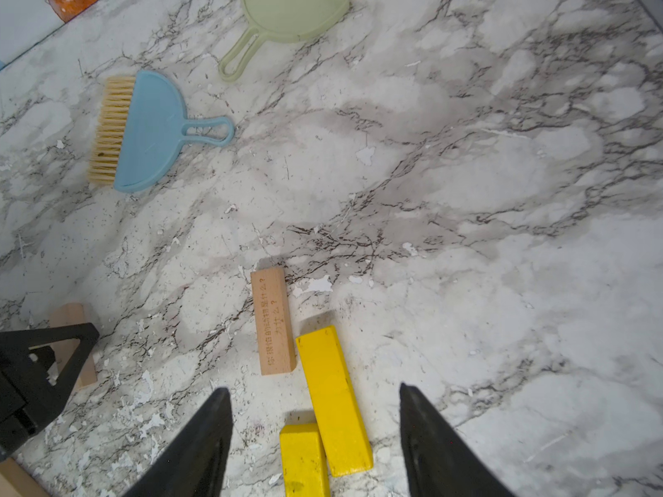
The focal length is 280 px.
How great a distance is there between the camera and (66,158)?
284 mm

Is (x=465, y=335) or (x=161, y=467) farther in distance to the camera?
(x=465, y=335)

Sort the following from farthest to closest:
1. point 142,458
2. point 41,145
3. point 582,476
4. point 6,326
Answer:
point 41,145 → point 6,326 → point 142,458 → point 582,476

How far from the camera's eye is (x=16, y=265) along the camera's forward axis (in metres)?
0.28

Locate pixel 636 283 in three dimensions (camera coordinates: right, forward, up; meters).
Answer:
(0.196, 0.198, -0.021)

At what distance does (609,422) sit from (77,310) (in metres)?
0.43

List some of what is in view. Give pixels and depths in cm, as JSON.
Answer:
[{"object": "blue brush", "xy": [144, 128], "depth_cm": 26.5}, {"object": "green brush", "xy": [286, 20], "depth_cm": 25.8}, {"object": "tan block", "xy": [274, 319], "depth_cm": 21.5}]

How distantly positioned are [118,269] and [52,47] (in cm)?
28.9

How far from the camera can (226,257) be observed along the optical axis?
0.795ft

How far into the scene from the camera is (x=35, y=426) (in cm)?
16.0

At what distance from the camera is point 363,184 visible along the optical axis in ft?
0.76

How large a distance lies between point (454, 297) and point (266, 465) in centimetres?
18.9

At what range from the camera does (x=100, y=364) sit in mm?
246

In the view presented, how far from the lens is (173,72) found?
27.7 centimetres

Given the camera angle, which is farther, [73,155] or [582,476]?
[73,155]

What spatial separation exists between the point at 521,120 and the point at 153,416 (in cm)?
37.5

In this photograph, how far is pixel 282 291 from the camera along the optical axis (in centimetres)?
21.9

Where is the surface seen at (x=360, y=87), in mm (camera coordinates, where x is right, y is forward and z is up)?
(24, 244, 131)
